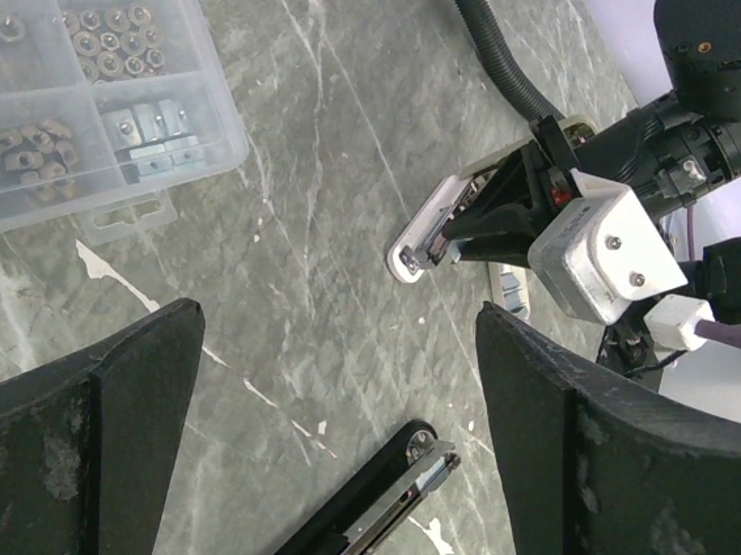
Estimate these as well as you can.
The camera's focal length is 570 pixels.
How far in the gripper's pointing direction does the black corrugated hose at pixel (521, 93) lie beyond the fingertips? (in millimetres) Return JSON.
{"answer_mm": 355}
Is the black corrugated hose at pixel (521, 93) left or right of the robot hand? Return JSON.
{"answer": "right"}
